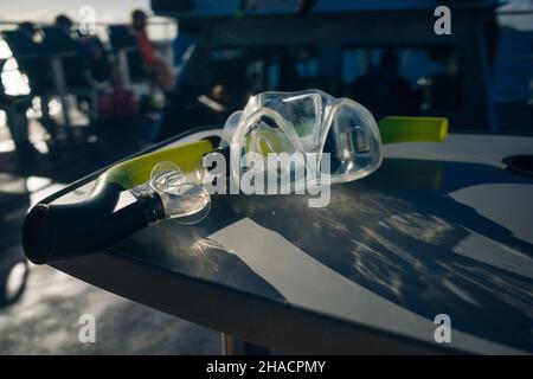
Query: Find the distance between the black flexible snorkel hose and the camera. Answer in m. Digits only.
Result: 0.441
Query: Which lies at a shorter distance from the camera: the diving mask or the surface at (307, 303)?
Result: surface at (307, 303)
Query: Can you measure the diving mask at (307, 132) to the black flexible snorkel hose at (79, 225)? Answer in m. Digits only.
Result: 0.252
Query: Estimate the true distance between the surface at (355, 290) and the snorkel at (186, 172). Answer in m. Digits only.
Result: 0.209
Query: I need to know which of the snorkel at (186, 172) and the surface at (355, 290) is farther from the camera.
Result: snorkel at (186, 172)
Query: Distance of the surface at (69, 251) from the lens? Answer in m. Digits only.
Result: 0.436
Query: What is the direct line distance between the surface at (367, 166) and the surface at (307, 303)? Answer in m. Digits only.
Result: 0.242
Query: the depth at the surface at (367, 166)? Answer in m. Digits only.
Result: 0.610
